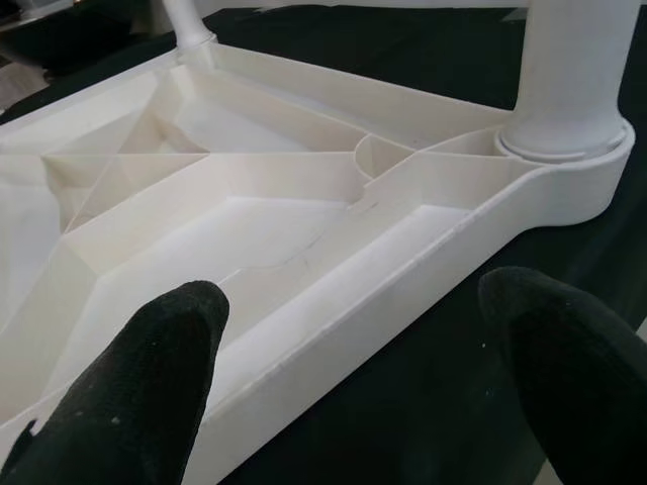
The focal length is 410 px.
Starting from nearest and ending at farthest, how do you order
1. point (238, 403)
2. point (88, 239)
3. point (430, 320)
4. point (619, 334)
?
point (619, 334) < point (238, 403) < point (430, 320) < point (88, 239)

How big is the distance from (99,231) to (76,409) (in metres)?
0.20

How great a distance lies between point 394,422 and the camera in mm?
149

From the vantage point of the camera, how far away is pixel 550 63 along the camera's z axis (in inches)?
6.27

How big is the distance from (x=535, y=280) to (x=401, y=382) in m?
0.09

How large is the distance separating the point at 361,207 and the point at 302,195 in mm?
66

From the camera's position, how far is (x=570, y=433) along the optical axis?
70mm

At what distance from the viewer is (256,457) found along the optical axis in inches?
5.84

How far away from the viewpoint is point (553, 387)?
2.89 inches

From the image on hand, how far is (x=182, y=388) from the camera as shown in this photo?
0.07 metres

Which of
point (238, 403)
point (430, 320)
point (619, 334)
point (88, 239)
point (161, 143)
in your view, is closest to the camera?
point (619, 334)

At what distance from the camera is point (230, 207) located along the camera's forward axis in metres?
0.27

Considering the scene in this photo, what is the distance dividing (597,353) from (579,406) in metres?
0.01

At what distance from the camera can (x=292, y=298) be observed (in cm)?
18.6

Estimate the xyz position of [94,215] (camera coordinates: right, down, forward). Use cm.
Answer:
(-14.1, -1.6, 25.1)

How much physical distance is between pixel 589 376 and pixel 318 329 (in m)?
0.08

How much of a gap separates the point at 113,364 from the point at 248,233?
0.18 metres

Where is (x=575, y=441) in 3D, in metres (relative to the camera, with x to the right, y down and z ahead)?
(0.042, 0.034, 0.069)

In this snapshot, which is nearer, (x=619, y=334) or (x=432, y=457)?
(x=619, y=334)

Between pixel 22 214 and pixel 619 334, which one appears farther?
pixel 22 214

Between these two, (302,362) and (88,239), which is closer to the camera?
(302,362)

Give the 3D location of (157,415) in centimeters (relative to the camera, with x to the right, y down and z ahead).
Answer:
(-2.6, 2.7, 6.4)

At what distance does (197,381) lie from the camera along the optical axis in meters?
0.08
